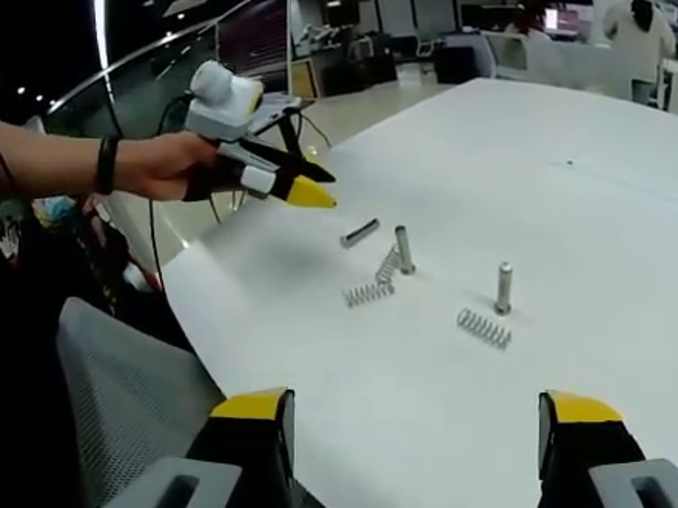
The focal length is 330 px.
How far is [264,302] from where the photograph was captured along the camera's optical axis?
0.39 metres

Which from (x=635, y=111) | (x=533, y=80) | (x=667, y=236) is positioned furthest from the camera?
(x=533, y=80)

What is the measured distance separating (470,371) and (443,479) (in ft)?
0.32

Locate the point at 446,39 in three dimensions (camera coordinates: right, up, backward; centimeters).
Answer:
(140.5, 319.9, -387.5)

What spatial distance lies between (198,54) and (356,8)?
2.97 metres

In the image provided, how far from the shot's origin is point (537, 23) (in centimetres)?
156.0

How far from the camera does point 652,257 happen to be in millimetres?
247

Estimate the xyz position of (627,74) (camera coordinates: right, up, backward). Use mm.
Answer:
(1056, 720, -736)

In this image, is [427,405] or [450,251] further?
[450,251]

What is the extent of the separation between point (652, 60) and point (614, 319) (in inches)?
96.32

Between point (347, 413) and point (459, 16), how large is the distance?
19.702ft

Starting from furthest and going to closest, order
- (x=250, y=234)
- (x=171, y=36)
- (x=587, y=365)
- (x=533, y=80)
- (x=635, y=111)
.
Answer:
(x=171, y=36)
(x=533, y=80)
(x=635, y=111)
(x=250, y=234)
(x=587, y=365)

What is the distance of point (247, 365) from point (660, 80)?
2.94 metres

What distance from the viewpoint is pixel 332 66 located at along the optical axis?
15.088 feet

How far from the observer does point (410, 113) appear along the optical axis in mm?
811

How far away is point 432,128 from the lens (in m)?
0.68

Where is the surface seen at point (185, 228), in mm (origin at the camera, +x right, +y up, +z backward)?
(-1334, 212, -2594)

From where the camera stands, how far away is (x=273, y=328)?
0.35m

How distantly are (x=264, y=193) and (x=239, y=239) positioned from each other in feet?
0.71

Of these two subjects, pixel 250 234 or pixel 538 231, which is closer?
pixel 538 231

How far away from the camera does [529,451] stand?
17.6cm

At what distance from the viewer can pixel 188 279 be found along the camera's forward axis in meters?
0.48
